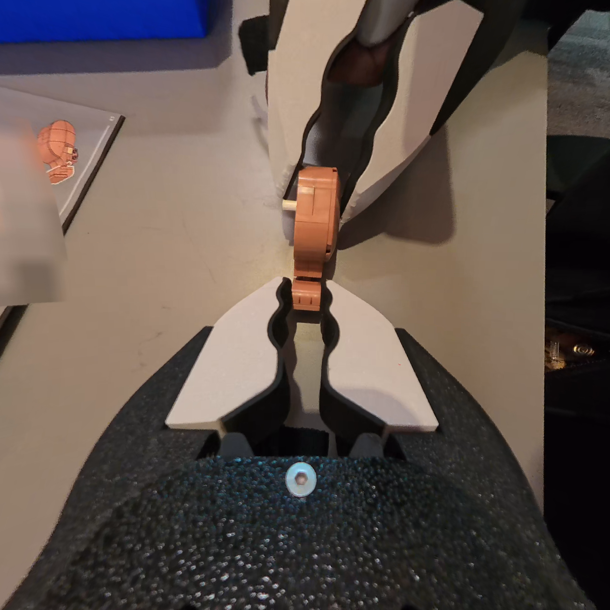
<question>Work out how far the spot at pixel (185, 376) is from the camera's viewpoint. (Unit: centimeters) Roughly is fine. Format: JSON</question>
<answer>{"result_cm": 7}</answer>
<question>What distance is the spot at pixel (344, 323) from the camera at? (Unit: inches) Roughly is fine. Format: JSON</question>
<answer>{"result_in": 4}</answer>
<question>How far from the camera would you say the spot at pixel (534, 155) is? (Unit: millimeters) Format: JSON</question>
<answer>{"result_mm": 180}</answer>
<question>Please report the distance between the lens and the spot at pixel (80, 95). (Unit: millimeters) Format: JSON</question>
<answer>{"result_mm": 189}</answer>
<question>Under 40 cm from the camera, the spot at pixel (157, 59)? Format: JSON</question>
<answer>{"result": true}</answer>
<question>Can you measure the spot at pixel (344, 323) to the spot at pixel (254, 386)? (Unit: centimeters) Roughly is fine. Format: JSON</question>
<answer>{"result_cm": 4}</answer>
